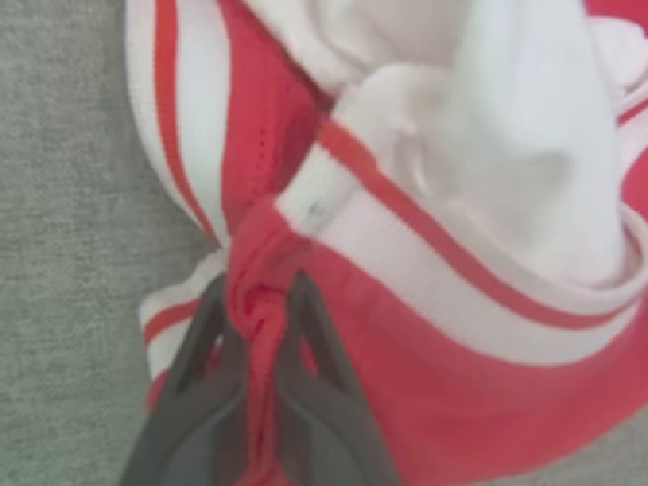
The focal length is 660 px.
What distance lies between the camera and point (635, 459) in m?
0.178

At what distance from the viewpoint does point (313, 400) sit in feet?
0.259

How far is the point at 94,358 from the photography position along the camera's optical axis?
0.127m

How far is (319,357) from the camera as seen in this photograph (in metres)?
0.087

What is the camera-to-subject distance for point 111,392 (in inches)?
5.05

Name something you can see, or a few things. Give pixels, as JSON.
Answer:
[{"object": "white sleeve", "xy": [453, 92]}]

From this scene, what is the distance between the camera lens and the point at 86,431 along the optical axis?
0.414 feet

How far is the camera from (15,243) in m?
0.124

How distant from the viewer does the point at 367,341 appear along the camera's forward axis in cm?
10.9

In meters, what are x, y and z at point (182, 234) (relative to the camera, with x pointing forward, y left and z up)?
(0.135, 0.029, 0.002)
